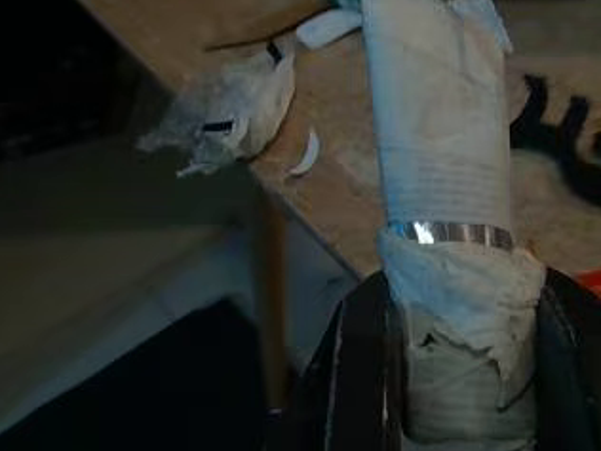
(1) The point at 352,170 and the point at 438,349: which is further from the camera? Return JSON.
Solution: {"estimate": "point at 352,170"}
(2) quick q: the point at 390,164 under 6cm from the cam? Return JSON.
Solution: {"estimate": false}
(3) Estimate how far from the lens the point at 451,375 is. Measure in centimetres. Return JSON.
Solution: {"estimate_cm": 9.6}
(4) Which is farther from the spot the photo was taken from, the point at 314,212 or the point at 484,50? Return JSON.
Solution: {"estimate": "point at 314,212"}
(5) Using depth, how far is the point at 352,170 from the point at 407,210, in centimetres? Return JSON.
Solution: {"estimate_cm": 25.1}
(6) How long would a straight line from the point at 484,50 to the point at 390,164 be, in centimetres? Return JSON.
Solution: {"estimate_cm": 2.4}
